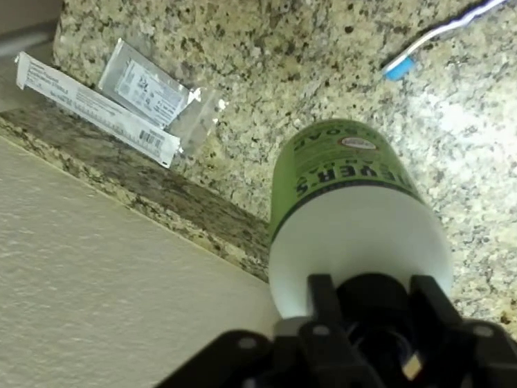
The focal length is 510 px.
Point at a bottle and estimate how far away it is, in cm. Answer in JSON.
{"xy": [354, 224], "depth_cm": 17.6}
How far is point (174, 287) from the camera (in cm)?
44.0
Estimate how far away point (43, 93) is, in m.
0.51
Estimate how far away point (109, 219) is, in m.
0.46
